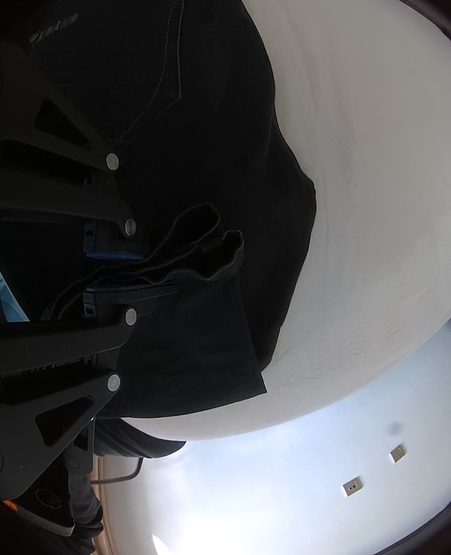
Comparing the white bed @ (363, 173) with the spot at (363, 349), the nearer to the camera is the white bed @ (363, 173).
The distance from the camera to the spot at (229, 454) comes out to 858 millimeters.
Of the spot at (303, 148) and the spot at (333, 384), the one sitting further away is the spot at (333, 384).
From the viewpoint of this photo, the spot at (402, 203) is 205 millimeters away.
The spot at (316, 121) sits 146 millimeters from the camera.
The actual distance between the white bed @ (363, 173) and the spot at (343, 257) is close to 100 millimeters.
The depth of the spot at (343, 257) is 225 millimeters.
